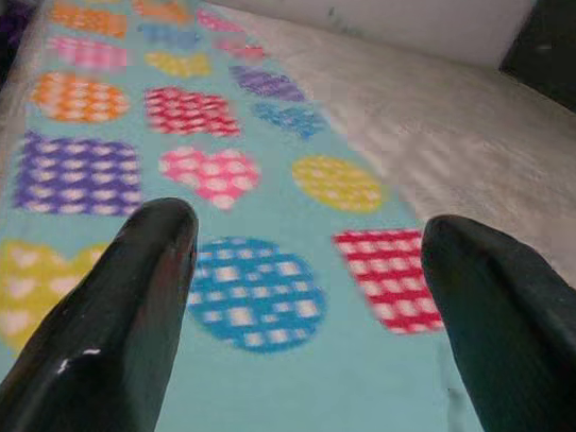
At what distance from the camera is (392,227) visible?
0.552 m

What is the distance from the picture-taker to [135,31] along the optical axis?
82.4cm

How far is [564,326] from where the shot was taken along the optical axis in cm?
6.2

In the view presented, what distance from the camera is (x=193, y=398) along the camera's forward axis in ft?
0.983

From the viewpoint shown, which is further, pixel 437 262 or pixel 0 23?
pixel 0 23

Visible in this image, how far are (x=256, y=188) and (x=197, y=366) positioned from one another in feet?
0.843

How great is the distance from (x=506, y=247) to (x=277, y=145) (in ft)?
1.874

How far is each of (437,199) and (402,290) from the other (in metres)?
0.252

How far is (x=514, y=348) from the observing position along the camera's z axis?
0.225ft

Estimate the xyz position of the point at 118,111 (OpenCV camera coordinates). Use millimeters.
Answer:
(-229, -141, 575)

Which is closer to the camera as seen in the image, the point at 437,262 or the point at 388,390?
the point at 437,262

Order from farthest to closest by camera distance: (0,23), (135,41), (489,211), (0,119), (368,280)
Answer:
(0,23)
(135,41)
(489,211)
(0,119)
(368,280)

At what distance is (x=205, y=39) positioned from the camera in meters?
0.910

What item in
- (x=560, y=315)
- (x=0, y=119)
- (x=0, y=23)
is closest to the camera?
(x=560, y=315)

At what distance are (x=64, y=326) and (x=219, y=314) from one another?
1.018 ft

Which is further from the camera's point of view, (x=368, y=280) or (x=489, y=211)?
(x=489, y=211)

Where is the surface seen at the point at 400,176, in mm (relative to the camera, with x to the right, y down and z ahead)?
(179, -63, 690)

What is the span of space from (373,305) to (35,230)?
0.317 m

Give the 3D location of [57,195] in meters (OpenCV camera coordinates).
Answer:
(-0.222, -0.020, 0.412)

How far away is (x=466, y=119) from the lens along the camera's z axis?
3.439 feet

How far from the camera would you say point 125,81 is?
0.652m

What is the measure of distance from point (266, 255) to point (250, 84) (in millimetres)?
463

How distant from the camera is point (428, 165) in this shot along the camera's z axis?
75.9 centimetres
